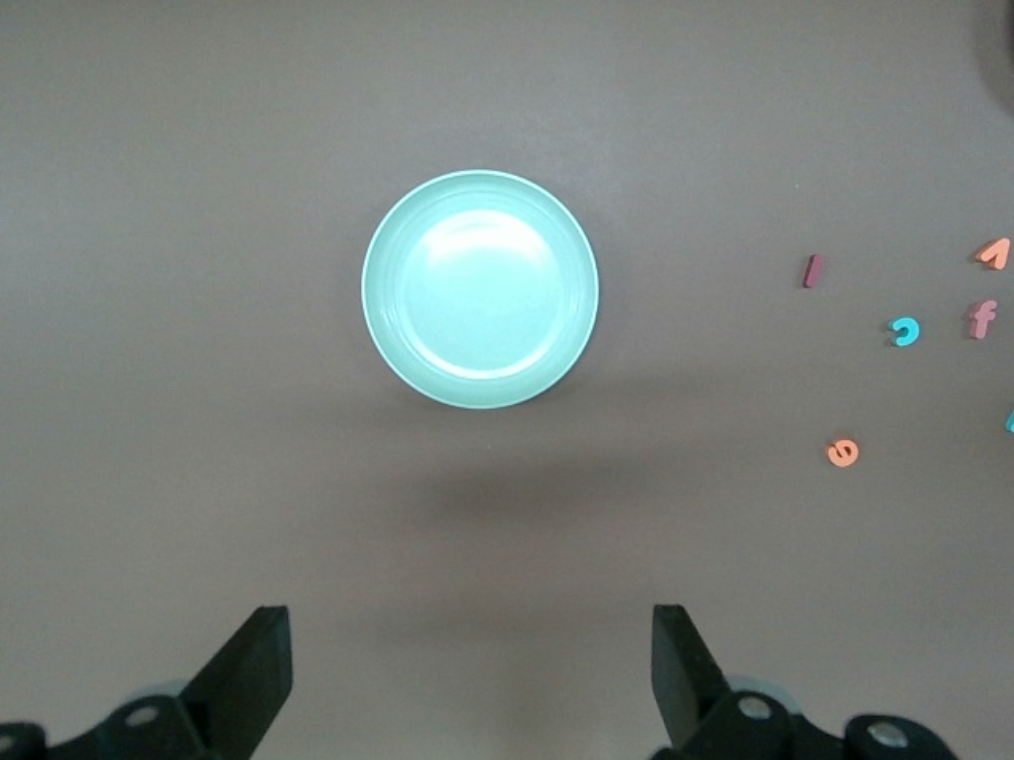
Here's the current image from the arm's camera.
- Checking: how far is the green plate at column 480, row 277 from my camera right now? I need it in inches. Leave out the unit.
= 20.8
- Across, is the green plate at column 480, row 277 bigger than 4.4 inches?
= Yes.
